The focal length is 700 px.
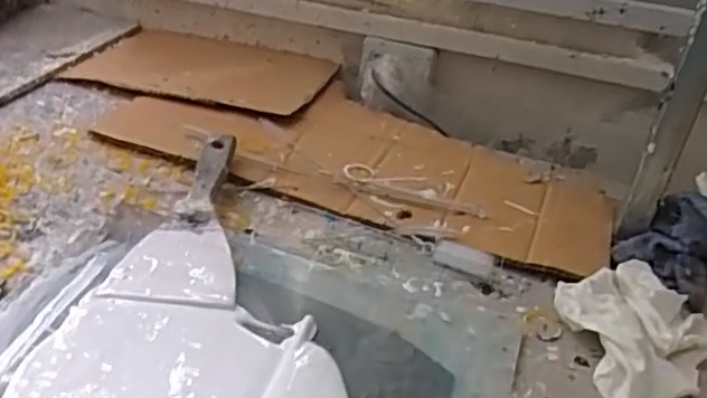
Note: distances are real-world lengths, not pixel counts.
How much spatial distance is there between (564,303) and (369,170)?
0.755 ft

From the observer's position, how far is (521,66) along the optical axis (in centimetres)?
77.0

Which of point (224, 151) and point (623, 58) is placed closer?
point (224, 151)

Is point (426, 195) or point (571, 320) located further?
point (426, 195)

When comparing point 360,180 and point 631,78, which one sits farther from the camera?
point 631,78

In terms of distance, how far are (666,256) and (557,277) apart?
97mm

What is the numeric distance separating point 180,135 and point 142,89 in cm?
11.9

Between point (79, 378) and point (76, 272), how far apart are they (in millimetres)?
107

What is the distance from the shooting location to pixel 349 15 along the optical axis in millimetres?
806

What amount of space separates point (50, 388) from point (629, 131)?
623 mm

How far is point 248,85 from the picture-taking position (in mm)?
772

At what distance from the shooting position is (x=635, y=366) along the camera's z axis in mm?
472

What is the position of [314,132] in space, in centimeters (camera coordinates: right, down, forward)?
(-4.1, -7.0, 73.0)

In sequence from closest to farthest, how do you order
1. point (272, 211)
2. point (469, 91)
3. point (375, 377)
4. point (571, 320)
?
point (375, 377), point (571, 320), point (272, 211), point (469, 91)

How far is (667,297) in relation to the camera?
0.521m

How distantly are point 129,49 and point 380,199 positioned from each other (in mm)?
411

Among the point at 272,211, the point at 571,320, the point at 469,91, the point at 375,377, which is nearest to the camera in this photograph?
the point at 375,377

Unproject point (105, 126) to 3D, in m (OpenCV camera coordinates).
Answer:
(-0.248, -0.072, 0.687)

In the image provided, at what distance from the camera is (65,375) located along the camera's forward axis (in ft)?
1.435

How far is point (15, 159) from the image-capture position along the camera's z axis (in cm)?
63.7

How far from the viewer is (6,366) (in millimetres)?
438

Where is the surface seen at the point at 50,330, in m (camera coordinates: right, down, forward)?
(-0.206, 0.090, 0.469)

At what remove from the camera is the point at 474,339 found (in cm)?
50.6
